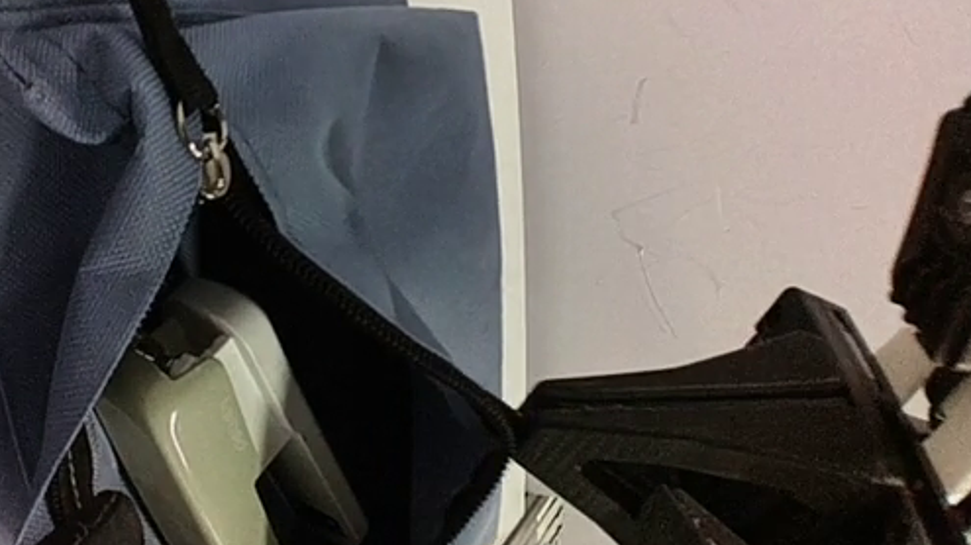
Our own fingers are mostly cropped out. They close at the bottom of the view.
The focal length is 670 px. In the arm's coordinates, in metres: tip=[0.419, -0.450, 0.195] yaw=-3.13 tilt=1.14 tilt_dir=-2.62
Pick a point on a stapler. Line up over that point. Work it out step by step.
Stapler: at (204, 412)
Going straight down, the gripper lands at: (135, 445)
Error right in the image ≈ 0.014 m
Error up in the image ≈ 0.006 m
Image right, in the arm's axes = (cos(yaw), sin(yaw)) = (cos(-3.13), sin(-3.13)) = (-1.000, -0.012)
Image up, in the arm's axes = (-sin(yaw), cos(yaw)) = (0.012, -1.000)
Move = error right × image right + error up × image up = 0.014 × (-1.000, -0.012) + 0.006 × (0.012, -1.000) = (-0.014, -0.006) m
New position = tip + move = (0.419, -0.450) + (-0.014, -0.006) = (0.405, -0.456) m
Distance to move = √((-0.014)² + (-0.006)²) = 0.015 m
Lined up before moving (within 0.02 m)? 0.015 < 0.02, so yes
